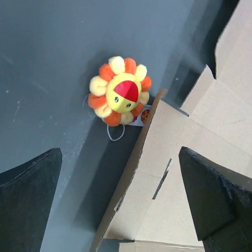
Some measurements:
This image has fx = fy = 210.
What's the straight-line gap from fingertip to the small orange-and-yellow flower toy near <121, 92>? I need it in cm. 7.1 cm
